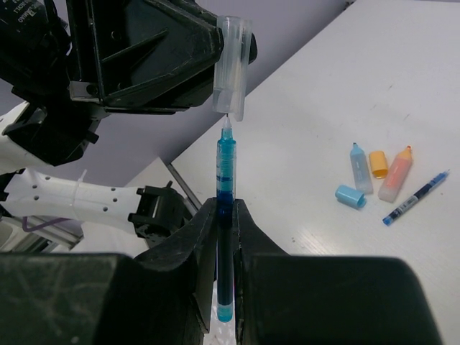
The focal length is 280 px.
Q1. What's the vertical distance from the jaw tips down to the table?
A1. The tips are 310mm up.

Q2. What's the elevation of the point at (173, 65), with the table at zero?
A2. Its height is 370mm.

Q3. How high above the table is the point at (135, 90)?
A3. Its height is 366mm.

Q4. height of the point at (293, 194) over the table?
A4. It's 0mm up.

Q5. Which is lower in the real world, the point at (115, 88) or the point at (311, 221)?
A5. The point at (311, 221) is lower.

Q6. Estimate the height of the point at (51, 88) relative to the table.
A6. Its height is 365mm.

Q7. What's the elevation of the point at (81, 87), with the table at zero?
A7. It's 376mm up.

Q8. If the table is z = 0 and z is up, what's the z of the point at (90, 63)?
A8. It's 379mm up.

